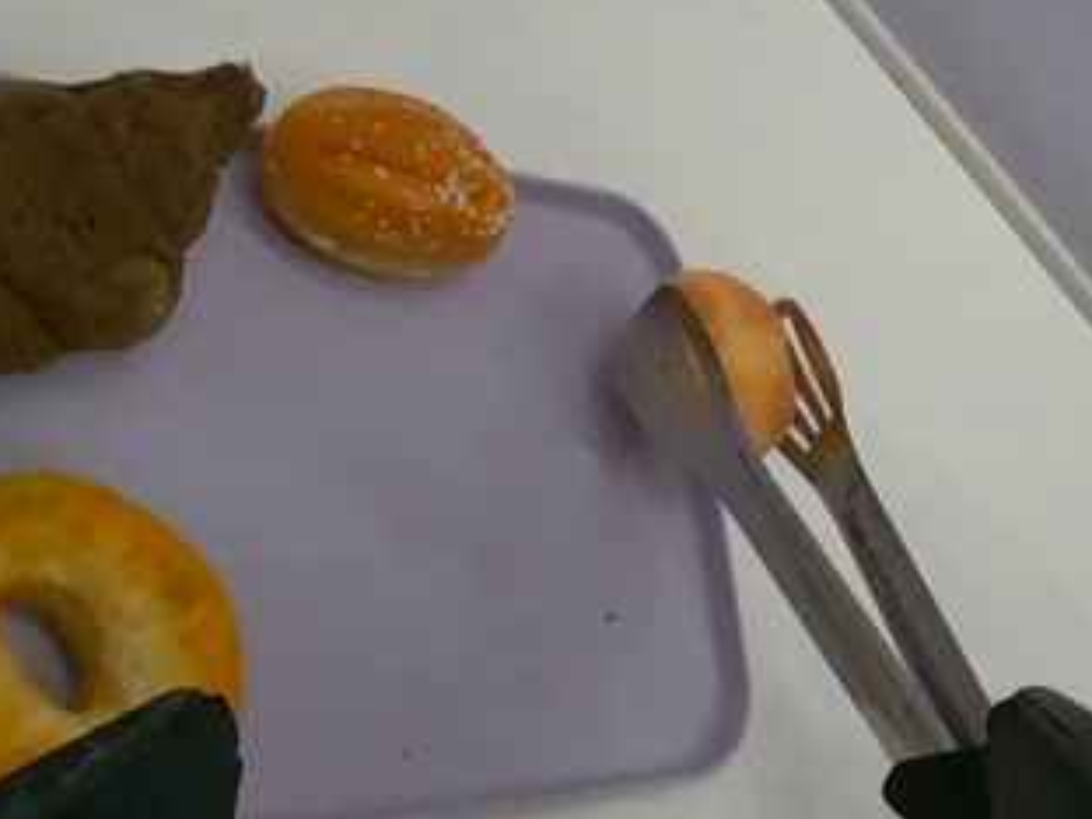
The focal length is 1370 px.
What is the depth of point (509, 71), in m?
0.506
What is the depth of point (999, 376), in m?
0.663
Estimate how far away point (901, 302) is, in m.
0.627
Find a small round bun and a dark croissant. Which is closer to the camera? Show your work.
Small round bun: at (379, 183), depth ~ 40.5 cm
Dark croissant: at (61, 201), depth ~ 33.9 cm
Comparison: 33.9 < 40.5
Closer to the camera: dark croissant
